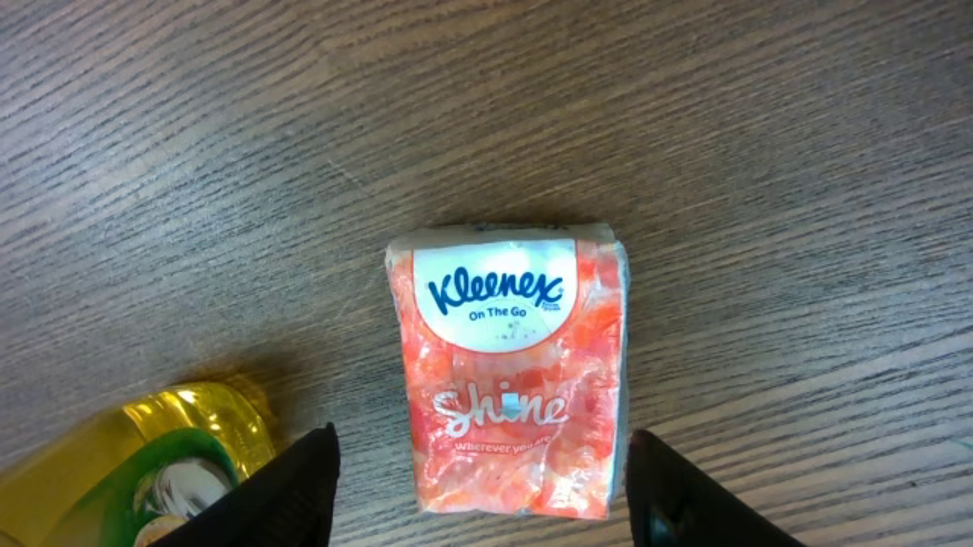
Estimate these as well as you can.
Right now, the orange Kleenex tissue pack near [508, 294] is 34 mm from the gripper tips.
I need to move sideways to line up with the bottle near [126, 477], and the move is 84 mm left.
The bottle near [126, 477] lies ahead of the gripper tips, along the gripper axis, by 13 mm.
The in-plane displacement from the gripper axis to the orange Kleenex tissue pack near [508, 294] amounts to 6 mm right and 21 mm up.
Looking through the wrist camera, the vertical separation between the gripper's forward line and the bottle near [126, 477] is 22 mm down.
